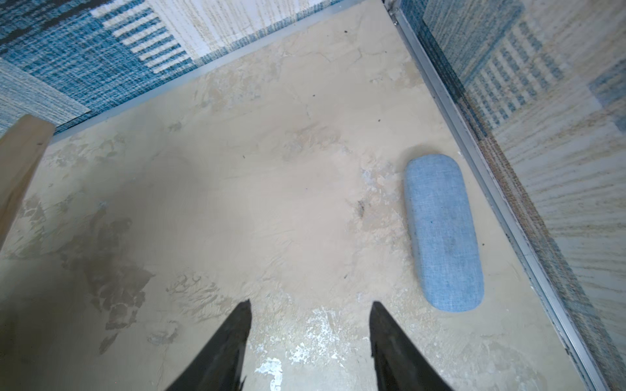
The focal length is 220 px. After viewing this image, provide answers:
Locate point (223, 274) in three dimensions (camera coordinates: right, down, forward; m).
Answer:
(-0.116, 0.103, 0.296)

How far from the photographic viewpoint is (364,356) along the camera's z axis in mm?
253

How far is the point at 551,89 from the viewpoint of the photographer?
209 mm

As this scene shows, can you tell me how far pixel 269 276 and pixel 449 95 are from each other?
13.61 inches

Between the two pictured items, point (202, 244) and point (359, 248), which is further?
point (202, 244)

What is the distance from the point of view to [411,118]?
300 millimetres

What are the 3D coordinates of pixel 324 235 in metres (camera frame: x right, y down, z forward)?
(0.019, 0.051, 0.286)

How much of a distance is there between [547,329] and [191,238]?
43.3 cm

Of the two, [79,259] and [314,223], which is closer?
[314,223]

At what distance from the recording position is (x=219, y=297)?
0.952 feet

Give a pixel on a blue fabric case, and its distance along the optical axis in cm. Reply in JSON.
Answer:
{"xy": [443, 233], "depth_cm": 23.3}

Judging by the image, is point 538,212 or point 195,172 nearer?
point 538,212

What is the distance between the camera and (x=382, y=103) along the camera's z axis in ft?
1.019

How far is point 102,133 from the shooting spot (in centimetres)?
37.6

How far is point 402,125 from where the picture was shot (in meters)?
0.300

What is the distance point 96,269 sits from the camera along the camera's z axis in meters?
0.326

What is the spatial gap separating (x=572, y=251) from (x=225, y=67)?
1.683 feet

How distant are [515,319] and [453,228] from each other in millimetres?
117
